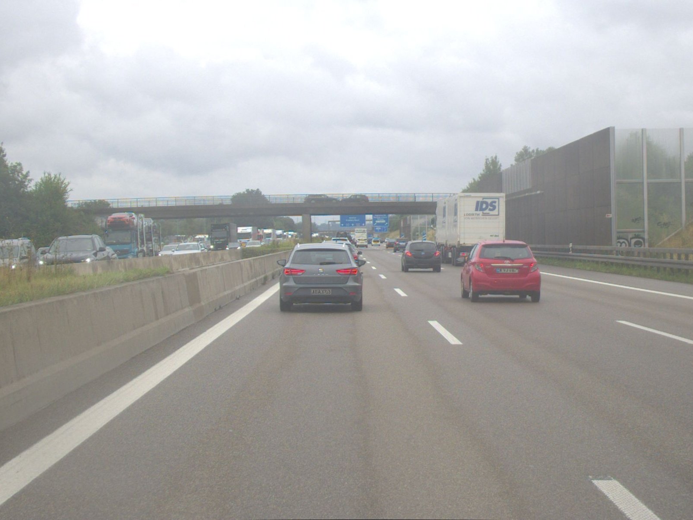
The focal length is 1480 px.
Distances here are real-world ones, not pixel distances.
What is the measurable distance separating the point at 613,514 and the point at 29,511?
3240 mm

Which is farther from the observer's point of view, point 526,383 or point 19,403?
point 526,383

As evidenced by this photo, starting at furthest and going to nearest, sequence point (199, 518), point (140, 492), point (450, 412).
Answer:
point (450, 412)
point (140, 492)
point (199, 518)

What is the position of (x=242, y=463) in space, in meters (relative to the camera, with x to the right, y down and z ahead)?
(-0.71, 1.37, 10.09)

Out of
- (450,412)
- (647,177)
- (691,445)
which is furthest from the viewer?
(647,177)

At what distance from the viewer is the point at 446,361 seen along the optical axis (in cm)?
1822

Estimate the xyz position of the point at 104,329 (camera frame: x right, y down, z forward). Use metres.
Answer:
(-2.66, 0.76, 16.33)

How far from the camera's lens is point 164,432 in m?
11.6

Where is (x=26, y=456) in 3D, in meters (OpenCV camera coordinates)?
(-2.22, 1.35, 10.31)

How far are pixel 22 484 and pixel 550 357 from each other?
10868 millimetres

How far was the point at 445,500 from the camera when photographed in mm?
8741

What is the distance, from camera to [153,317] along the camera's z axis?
2023cm

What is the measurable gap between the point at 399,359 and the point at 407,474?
9110mm

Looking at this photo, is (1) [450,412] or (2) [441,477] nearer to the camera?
(2) [441,477]

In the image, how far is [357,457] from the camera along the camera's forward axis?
10435mm

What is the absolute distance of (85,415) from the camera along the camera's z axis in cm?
1269

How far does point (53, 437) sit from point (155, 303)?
9478 millimetres

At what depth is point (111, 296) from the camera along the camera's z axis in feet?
56.7

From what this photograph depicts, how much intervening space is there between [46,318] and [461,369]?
5576 millimetres

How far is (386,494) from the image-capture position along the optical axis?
890 centimetres

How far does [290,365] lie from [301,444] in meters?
6.69

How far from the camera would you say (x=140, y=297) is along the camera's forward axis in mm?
19399

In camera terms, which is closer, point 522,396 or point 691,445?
point 691,445
